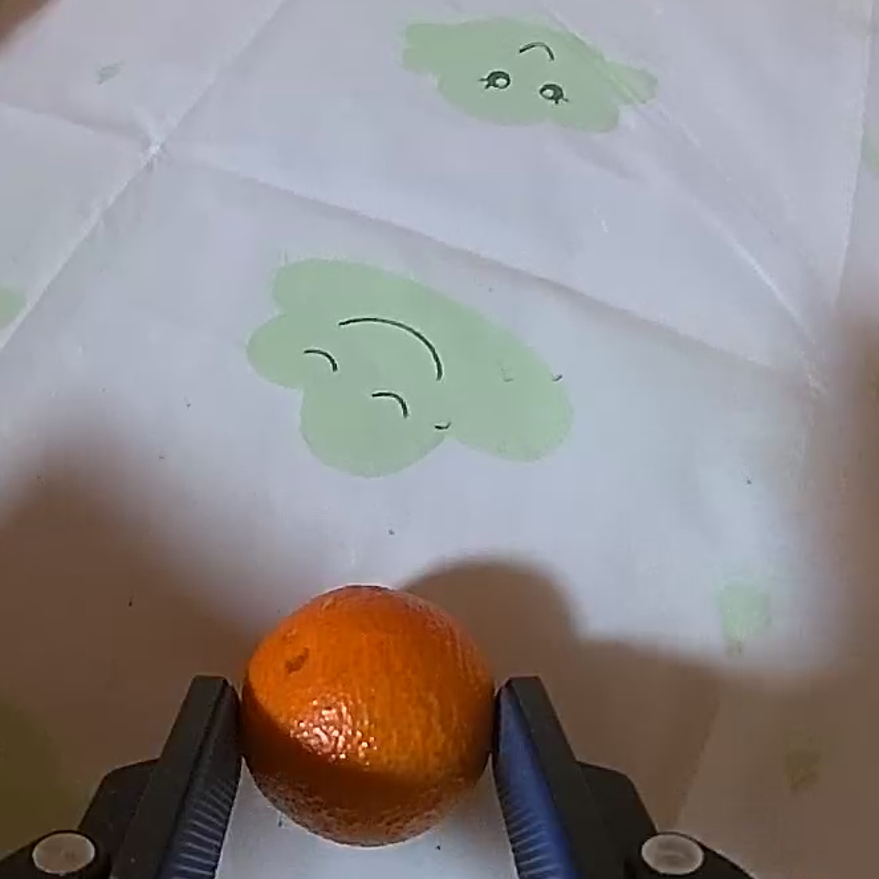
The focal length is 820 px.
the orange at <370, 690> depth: 11 centimetres
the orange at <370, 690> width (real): 4 centimetres
